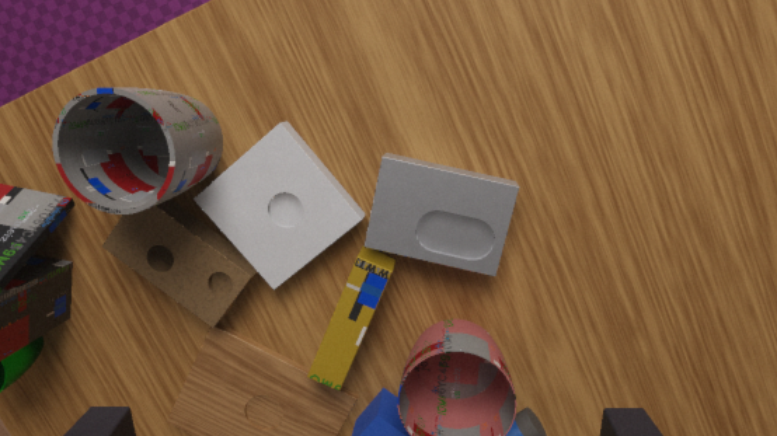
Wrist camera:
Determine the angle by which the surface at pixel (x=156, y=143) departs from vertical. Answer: roughly 90 deg
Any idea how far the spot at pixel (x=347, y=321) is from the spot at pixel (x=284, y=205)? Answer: roughly 4.5 inches
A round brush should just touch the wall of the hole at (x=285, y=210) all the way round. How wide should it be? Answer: roughly 1.2 inches
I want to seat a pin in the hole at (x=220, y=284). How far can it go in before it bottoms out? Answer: roughly 0.3 inches
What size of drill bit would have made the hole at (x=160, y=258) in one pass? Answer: roughly 1.0 inches
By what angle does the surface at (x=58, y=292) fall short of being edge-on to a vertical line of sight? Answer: roughly 0 deg
